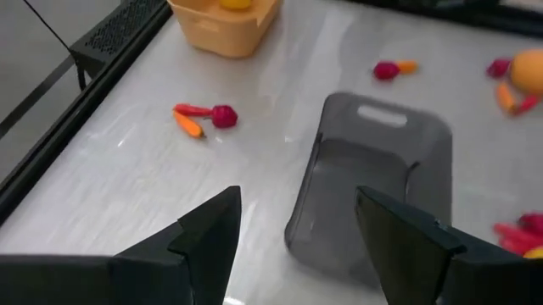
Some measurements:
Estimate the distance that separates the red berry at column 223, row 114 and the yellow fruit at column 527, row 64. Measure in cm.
45.1 cm.

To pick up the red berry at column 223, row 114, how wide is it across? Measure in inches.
1.3 in.

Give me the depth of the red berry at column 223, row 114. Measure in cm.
36.5 cm.

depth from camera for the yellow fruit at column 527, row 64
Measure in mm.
403 mm.

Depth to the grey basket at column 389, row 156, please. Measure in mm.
362 mm.

